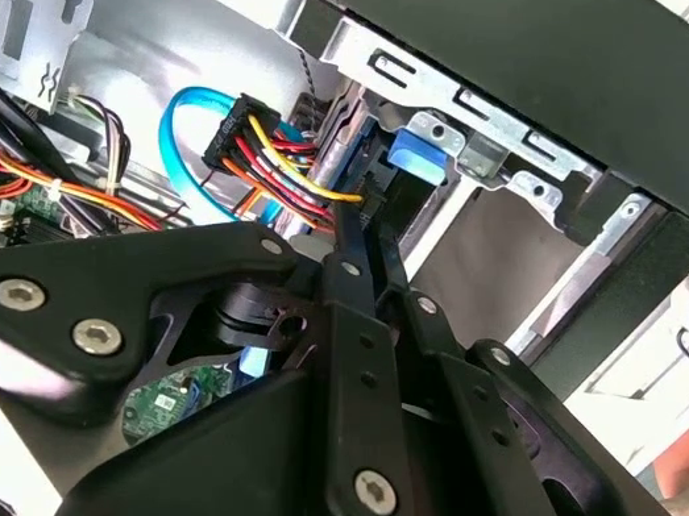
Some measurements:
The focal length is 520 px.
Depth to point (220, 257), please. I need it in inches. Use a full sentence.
Relative to the camera, point (220, 257) sits at a depth of 3.8 inches.
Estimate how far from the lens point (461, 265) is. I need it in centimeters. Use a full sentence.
From the lens, point (461, 265) is about 28.2 centimeters away.
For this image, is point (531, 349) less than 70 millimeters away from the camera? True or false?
false
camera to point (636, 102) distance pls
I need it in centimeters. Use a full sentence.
From where the picture was taken, point (636, 102) is about 13.2 centimeters away.
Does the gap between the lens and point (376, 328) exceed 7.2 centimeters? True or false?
true
